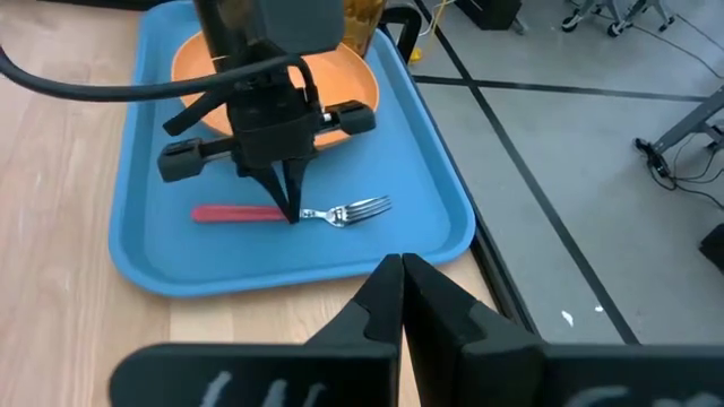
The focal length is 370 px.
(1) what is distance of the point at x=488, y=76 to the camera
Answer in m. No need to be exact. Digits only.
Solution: 2.3
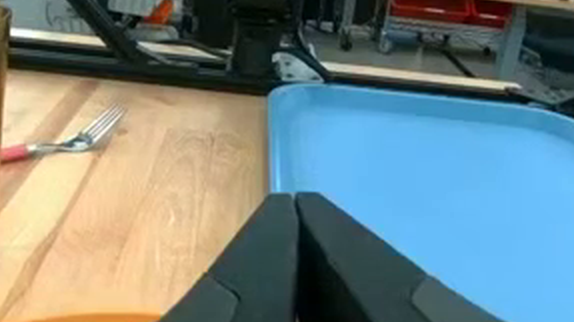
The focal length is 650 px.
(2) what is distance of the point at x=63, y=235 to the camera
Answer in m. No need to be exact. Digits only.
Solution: 0.4
